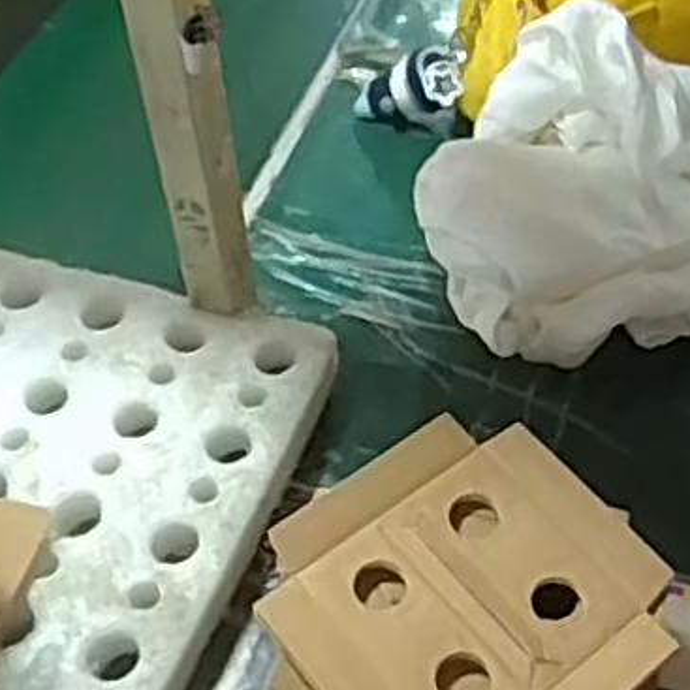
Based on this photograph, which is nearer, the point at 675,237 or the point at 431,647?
the point at 431,647

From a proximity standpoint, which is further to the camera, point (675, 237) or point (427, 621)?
point (675, 237)

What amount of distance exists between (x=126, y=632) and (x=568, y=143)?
0.416m

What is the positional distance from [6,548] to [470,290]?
33.4 cm

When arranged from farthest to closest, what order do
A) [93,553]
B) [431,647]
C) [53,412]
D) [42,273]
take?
[42,273] → [53,412] → [93,553] → [431,647]

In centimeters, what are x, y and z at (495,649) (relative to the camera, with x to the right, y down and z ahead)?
(6.9, 14.0, 52.0)

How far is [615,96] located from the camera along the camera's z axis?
2.347 ft

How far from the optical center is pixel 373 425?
73.4 centimetres

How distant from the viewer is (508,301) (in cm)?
74.4

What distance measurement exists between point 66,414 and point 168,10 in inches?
10.22

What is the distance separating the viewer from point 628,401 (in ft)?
2.392

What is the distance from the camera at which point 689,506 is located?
68.1cm

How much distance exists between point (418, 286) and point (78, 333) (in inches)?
9.10

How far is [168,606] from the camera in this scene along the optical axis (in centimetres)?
61.3

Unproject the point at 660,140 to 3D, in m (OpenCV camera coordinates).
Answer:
(0.200, -0.130, 0.707)

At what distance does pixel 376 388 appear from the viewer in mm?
753

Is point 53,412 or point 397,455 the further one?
point 53,412

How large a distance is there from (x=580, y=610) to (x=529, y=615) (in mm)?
27

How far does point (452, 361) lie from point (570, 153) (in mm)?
159

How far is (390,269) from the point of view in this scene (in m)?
0.815

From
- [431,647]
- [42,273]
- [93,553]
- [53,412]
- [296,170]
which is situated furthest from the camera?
[296,170]

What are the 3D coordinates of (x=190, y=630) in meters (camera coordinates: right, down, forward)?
(-0.080, 0.150, 0.609)

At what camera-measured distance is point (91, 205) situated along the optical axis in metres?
0.920
